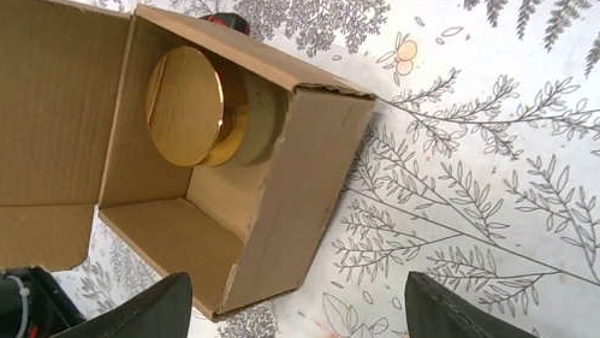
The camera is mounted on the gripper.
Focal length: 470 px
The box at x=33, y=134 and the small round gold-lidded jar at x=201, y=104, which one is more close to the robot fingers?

The small round gold-lidded jar

